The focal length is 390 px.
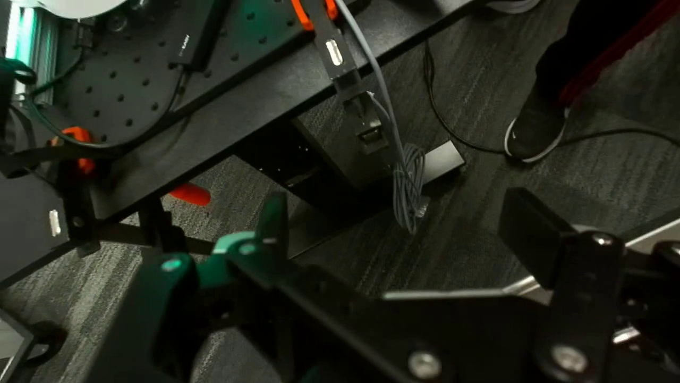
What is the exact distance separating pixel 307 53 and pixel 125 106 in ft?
0.526

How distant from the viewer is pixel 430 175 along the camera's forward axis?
1012mm

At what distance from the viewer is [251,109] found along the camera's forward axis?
311mm

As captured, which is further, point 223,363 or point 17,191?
point 223,363

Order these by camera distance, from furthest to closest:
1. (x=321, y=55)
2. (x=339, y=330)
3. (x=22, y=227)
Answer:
(x=22, y=227)
(x=321, y=55)
(x=339, y=330)

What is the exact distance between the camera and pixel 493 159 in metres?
1.022

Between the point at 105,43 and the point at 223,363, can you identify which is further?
the point at 223,363

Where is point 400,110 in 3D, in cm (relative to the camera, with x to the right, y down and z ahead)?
(16.8, -22.4, 114.0)

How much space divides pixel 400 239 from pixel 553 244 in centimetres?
93.2

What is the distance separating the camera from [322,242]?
42.40 inches

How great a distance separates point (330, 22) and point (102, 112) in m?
0.214

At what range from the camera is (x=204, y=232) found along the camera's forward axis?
1.262 metres

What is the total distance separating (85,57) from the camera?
13.70 inches

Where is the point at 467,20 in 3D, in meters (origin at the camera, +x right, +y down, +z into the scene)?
(0.365, -0.491, 1.144)

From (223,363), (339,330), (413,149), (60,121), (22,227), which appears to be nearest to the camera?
(339,330)

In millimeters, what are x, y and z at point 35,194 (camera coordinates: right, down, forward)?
(-242, 6, 305)

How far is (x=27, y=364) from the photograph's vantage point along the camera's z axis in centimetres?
121.5

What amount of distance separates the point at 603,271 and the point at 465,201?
0.957m

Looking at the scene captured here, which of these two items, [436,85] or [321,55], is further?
[436,85]

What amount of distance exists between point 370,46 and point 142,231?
0.258 metres

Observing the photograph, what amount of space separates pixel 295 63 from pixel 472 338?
0.268m

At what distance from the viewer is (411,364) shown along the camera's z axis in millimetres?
69

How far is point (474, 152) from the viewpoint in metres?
1.041
